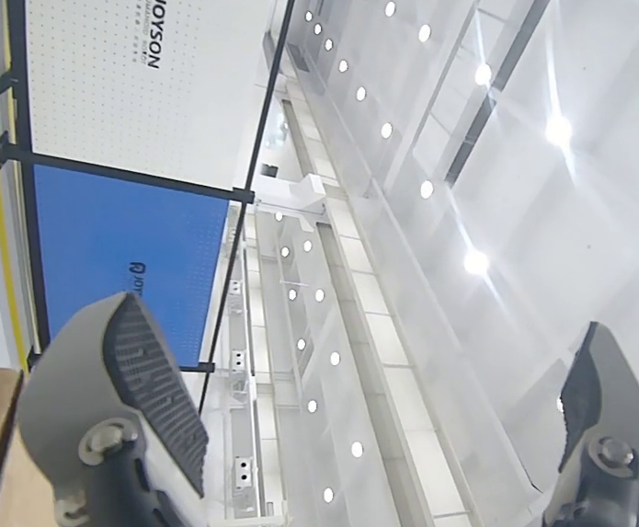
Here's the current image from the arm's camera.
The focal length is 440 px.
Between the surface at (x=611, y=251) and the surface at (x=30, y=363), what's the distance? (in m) 5.52
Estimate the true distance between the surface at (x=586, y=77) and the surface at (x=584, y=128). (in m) 0.65
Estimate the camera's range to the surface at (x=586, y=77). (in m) 5.32
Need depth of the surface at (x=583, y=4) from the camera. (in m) 5.45
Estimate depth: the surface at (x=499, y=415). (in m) 5.52
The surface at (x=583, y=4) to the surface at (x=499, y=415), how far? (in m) 5.48
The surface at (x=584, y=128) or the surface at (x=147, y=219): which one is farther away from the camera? surface at (x=584, y=128)
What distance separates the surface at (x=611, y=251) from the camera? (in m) 4.69
